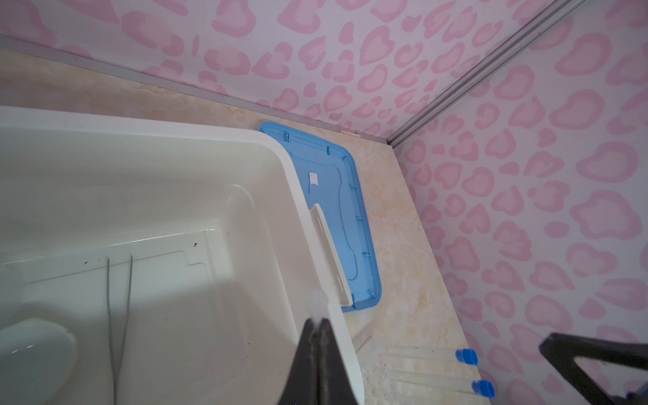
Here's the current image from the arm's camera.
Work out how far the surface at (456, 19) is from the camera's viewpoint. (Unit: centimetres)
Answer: 44.0
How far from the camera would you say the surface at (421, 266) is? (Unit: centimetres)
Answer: 56.6
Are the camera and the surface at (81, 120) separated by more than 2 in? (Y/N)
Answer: Y
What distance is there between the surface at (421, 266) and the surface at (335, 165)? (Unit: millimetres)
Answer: 321
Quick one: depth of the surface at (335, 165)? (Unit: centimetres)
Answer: 52.0
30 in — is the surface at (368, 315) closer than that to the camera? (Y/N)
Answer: Y
